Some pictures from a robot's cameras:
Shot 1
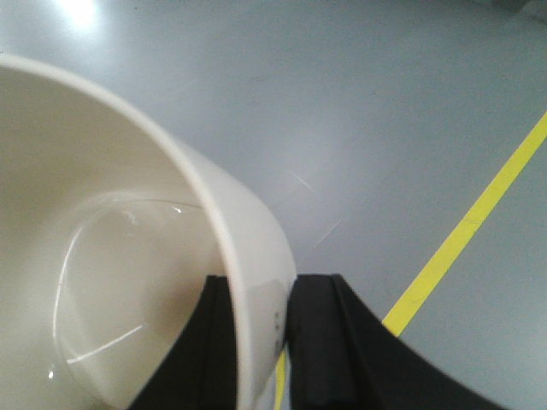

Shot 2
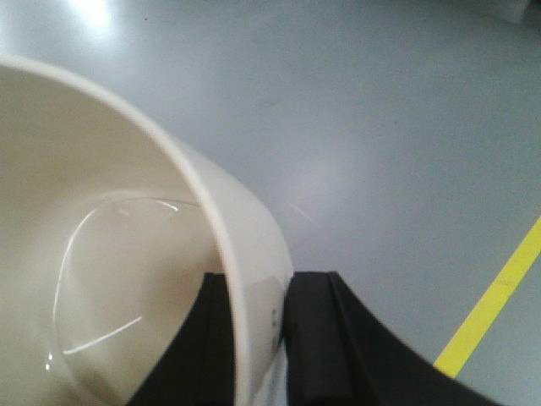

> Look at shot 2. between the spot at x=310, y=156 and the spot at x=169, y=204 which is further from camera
the spot at x=310, y=156
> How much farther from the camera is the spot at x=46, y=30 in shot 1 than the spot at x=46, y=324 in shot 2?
204.0 cm
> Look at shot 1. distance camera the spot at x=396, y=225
126.2 cm
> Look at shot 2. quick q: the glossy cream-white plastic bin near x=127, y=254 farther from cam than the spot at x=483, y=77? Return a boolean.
false
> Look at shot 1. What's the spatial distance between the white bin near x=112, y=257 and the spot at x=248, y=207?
8.2 cm
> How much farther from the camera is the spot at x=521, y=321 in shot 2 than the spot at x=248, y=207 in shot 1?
91.7 cm
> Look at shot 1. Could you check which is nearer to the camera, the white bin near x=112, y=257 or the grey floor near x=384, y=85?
the white bin
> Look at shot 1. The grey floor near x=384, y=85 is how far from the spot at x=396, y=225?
69.8 cm
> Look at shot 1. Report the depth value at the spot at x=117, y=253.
17.8 cm
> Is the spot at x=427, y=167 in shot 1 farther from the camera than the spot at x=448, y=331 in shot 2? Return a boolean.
true
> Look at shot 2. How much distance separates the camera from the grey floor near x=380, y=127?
153.2 cm
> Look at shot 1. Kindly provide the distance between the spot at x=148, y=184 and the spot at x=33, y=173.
4.1 cm
